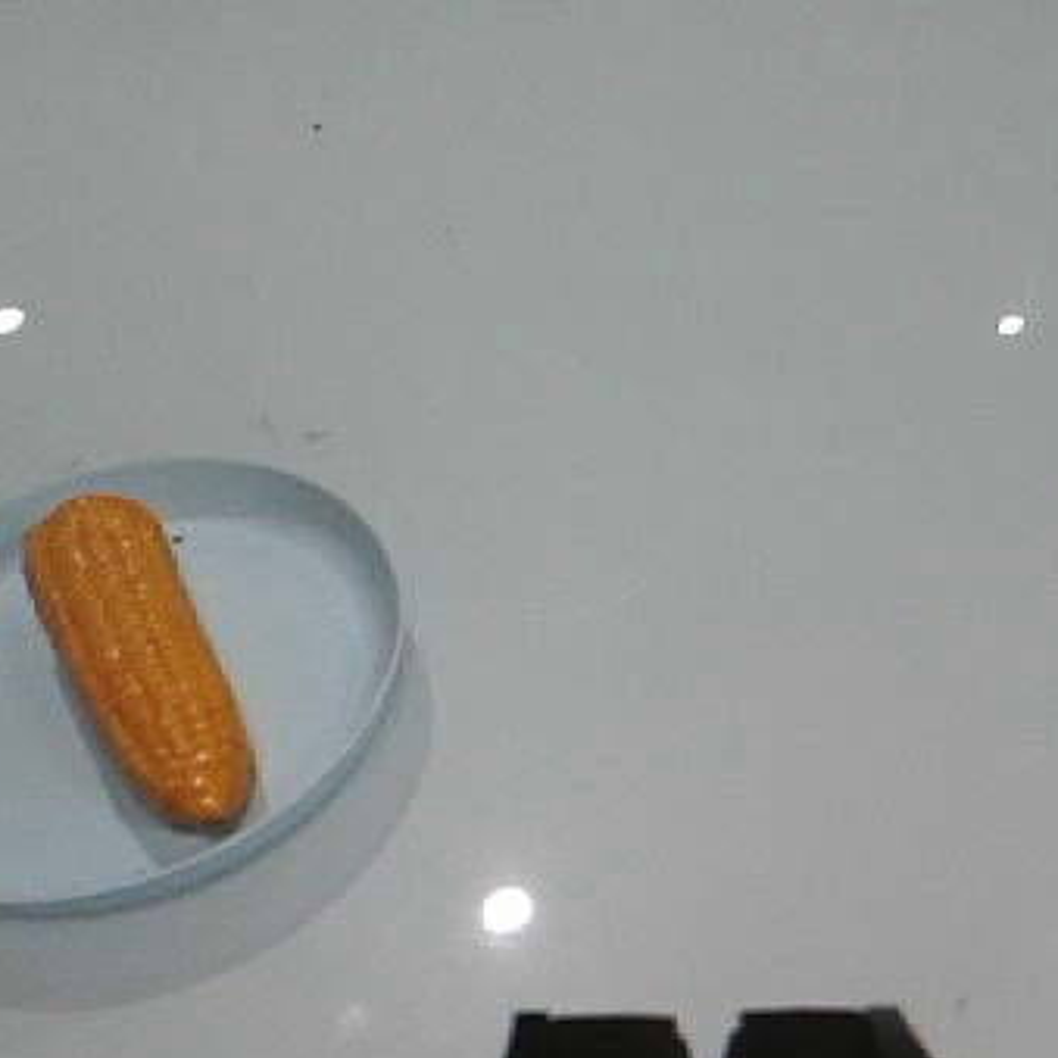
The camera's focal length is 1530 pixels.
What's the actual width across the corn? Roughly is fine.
4 centimeters

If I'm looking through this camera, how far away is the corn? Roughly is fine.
47 centimeters

